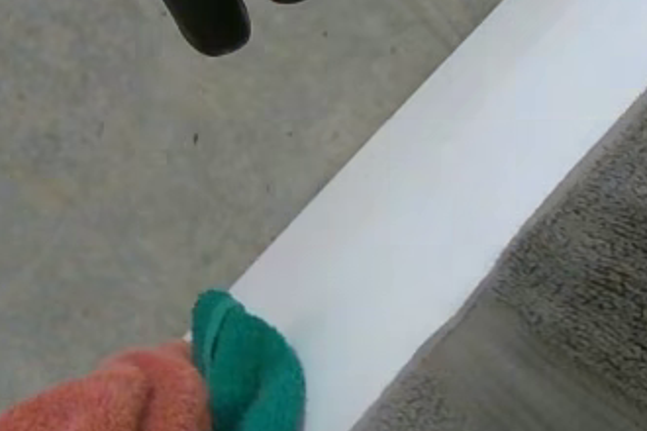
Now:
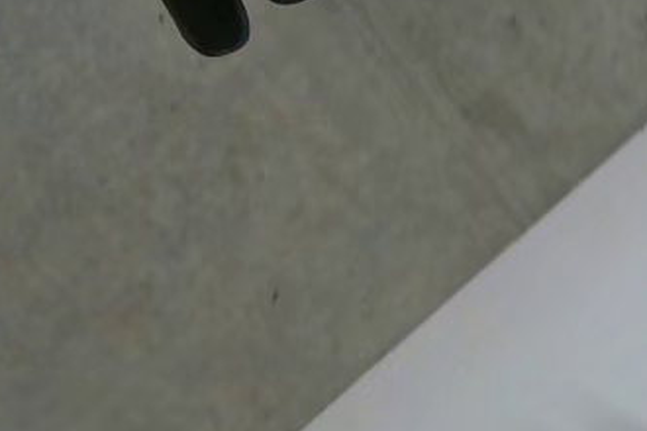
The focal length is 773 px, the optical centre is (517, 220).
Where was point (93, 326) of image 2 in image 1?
[1, 182]
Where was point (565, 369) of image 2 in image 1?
[496, 154]
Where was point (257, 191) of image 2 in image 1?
[159, 24]
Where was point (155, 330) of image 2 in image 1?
[71, 181]
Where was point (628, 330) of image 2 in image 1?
[556, 105]
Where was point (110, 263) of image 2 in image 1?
[8, 113]
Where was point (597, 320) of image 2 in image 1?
[525, 105]
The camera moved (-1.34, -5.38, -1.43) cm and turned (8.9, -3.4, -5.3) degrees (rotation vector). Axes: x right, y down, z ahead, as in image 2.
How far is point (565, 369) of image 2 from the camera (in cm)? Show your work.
Same point in image 1: (496, 154)
Lens distortion: small
Corrected for the turn = (496, 154) rotated by (-8.9, 3.4, 5.3) degrees = (543, 275)
Shift in y = 275 - 369 = -94 px
Pixels from centre = 275 - 220 = 55 px
Depth = (focal length * move down - pixels from centre * move ahead) / shift = (773 * (-5.38) - 55 * (-1.43)) / (-94) = (-4158.74 - (-78.65)) / (-94) = -4080.09 / (-94) = 43.4 cm
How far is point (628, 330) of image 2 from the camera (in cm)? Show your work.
Same point in image 1: (556, 105)
Lens distortion: small
Corrected for the turn = (556, 105) rotated by (-8.9, 3.4, 5.3) degrees = (606, 232)
Shift in y = 232 - 330 = -98 px
Pixels from centre = 232 - 220 = 12 px
Depth = (focal length * move down - pixels from centre * move ahead) / shift = (773 * (-5.38) - 12 * (-1.43)) / (-98) = (-4158.74 - (-17.16)) / (-98) = -4141.58 / (-98) = 42.3 cm
